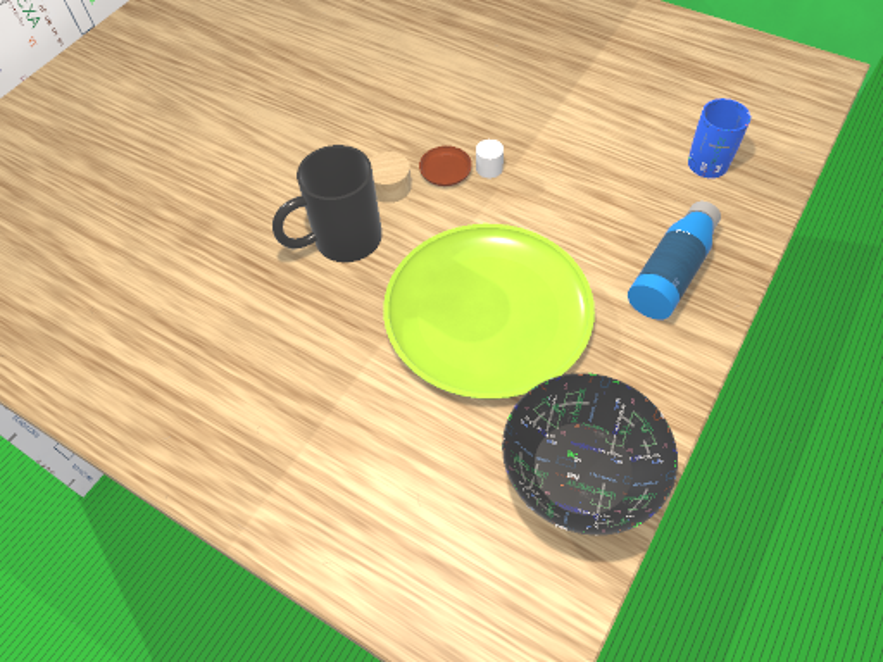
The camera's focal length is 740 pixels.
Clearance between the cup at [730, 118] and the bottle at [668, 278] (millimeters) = 64 mm
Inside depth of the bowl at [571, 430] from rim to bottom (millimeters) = 37 mm
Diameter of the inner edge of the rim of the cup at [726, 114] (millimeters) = 42 mm
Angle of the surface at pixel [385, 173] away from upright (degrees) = 90 deg
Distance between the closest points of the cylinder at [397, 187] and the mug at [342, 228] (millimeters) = 19 mm
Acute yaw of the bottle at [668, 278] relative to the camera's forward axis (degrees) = 37 deg
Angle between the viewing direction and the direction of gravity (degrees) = 32 deg
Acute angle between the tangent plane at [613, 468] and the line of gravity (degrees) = 90 deg
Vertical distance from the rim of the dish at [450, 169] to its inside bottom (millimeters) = 8 mm
